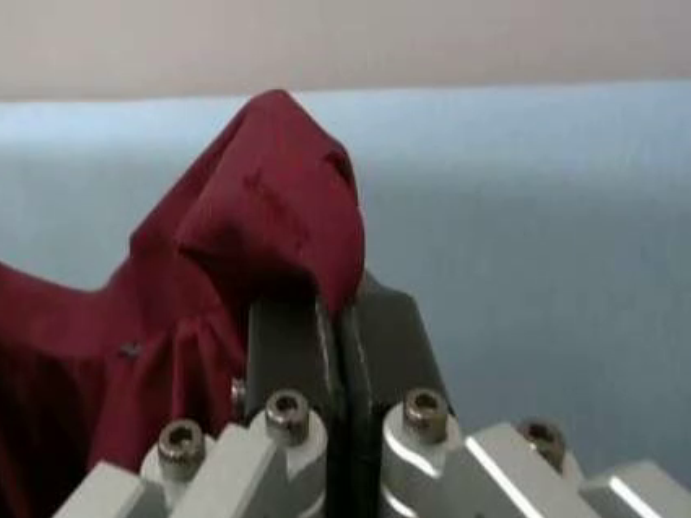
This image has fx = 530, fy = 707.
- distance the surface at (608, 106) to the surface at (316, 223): 46 cm
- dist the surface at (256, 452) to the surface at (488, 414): 54 cm
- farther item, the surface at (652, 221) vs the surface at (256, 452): the surface at (652, 221)
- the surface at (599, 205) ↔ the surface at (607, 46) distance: 14 cm
